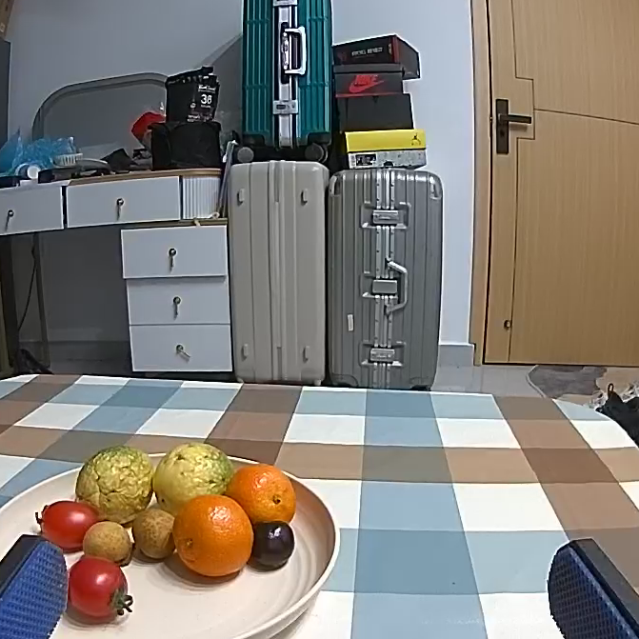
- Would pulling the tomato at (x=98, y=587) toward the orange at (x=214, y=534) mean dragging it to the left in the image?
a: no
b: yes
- a: no
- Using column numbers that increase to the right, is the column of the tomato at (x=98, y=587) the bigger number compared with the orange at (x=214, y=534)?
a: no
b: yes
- a: no
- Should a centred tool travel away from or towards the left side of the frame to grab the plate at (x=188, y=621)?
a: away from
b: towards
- b: towards
